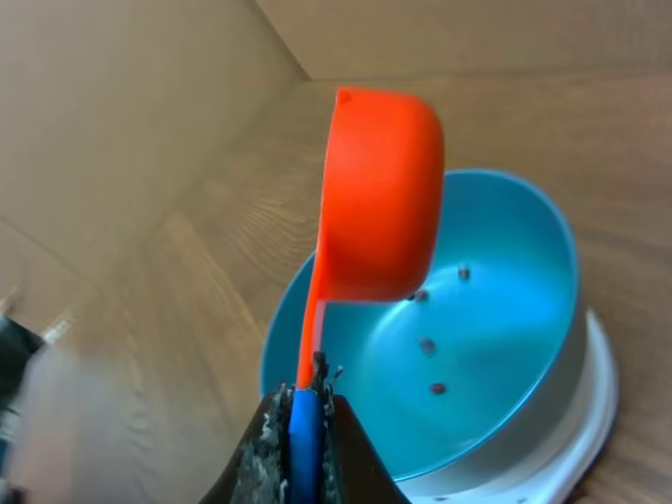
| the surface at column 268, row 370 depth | 0.25 metres |
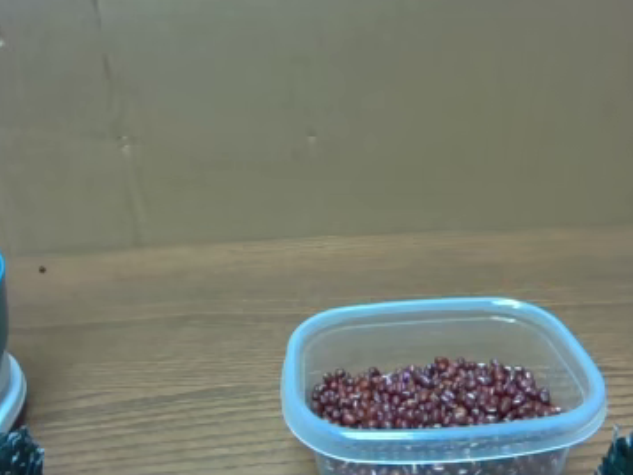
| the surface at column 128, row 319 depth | 0.50 metres |
